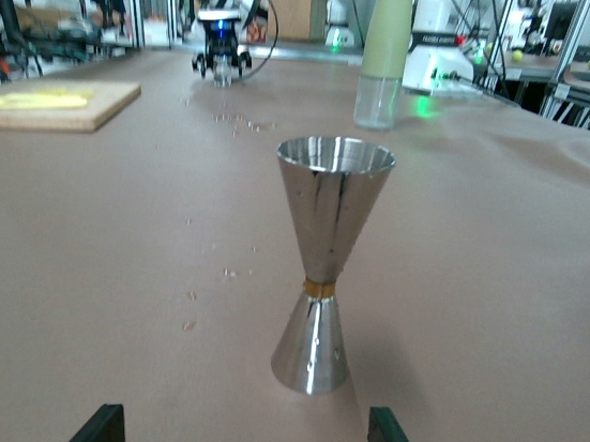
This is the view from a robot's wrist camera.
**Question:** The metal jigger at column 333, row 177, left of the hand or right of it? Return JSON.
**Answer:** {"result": "right"}

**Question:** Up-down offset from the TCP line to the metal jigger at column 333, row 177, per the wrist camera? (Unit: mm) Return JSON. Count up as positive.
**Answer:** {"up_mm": 92}

